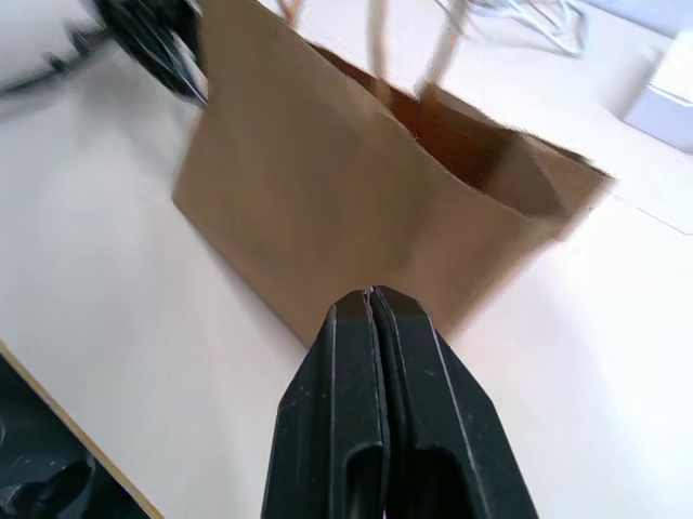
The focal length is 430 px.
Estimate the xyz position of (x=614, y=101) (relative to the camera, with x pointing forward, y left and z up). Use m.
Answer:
(0.470, -0.308, 0.177)

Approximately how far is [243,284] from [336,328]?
0.194 metres

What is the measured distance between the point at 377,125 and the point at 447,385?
0.117 metres

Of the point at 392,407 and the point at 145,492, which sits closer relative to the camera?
the point at 392,407

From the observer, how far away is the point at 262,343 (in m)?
0.235

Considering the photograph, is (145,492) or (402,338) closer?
(402,338)

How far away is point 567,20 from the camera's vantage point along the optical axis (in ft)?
1.881

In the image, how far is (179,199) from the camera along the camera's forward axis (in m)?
0.281

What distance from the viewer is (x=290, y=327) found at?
24.1 centimetres

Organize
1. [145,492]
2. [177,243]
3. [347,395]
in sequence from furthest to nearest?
[177,243]
[145,492]
[347,395]

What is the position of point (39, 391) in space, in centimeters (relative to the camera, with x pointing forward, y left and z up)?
(20.6, 14.5, -6.5)

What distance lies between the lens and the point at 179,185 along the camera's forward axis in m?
0.276

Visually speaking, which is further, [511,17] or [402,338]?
[511,17]

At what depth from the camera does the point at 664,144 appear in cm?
43.2

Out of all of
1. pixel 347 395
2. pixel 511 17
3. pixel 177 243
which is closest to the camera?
pixel 347 395

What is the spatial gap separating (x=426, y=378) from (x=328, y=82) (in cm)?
13.7

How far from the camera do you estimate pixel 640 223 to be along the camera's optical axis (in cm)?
35.5

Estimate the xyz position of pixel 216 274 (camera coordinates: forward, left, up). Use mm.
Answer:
(259, 74, -9)

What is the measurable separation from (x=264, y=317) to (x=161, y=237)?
8.7 centimetres

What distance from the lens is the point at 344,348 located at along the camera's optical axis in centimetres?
6.8

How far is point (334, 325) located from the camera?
0.073 meters

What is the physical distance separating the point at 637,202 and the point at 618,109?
0.490 feet
